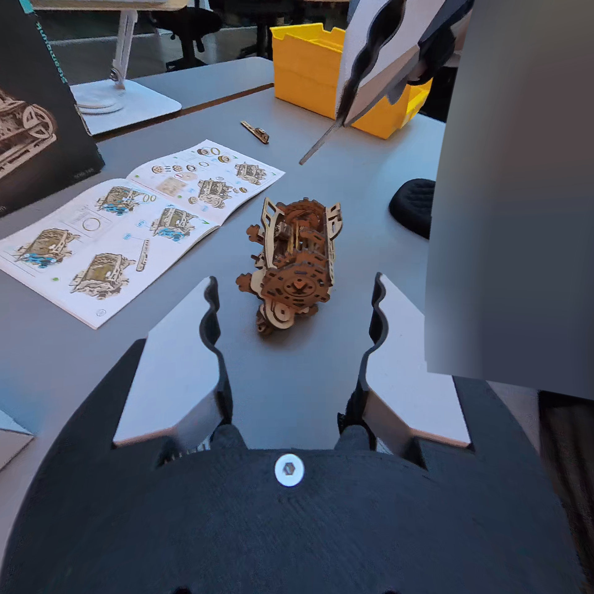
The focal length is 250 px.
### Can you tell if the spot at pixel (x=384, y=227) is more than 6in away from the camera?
Yes

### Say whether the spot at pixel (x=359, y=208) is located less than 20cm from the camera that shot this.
No

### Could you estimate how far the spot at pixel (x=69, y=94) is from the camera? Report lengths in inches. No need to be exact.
The distance between the lens and the spot at pixel (x=69, y=94) is 10in.

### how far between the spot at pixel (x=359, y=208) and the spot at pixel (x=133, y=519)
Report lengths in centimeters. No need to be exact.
The estimated distance from the spot at pixel (x=133, y=519) to the spot at pixel (x=359, y=208) is 36cm.

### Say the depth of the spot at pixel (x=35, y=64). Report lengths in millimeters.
The spot at pixel (x=35, y=64) lies at roughly 219mm from the camera.

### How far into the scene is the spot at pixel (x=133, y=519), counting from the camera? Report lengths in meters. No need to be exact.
The estimated depth of the spot at pixel (x=133, y=519) from the camera is 0.04m.

